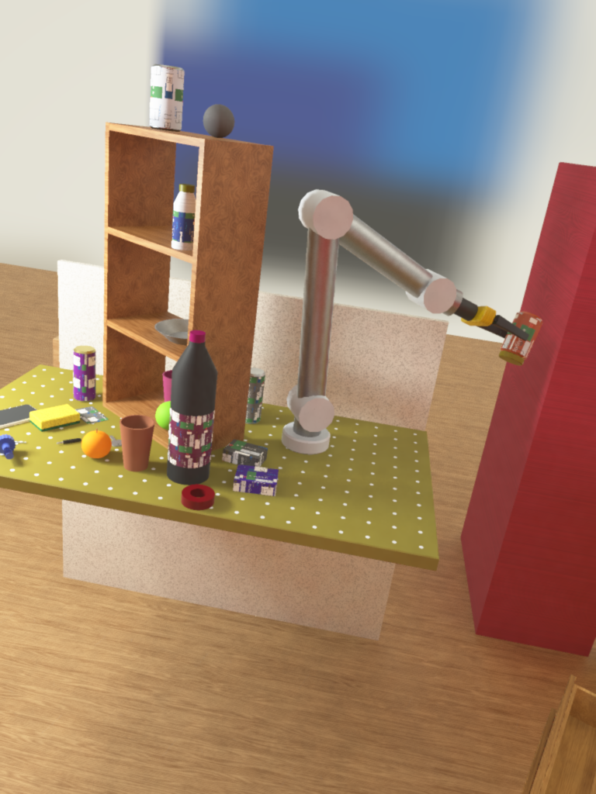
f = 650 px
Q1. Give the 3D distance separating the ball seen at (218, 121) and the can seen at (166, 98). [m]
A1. Approx. 0.14m.

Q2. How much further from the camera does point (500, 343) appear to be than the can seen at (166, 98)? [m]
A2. Approx. 4.38m.

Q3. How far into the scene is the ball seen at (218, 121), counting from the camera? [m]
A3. Approx. 1.28m.

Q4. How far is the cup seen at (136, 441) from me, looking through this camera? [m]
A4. Approx. 1.31m.

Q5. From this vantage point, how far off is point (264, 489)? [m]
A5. Approx. 1.31m.

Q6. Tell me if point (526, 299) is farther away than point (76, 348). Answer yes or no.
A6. Yes.

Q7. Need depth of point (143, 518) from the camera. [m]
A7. Approx. 2.11m.

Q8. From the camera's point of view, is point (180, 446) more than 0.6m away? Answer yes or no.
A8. Yes.

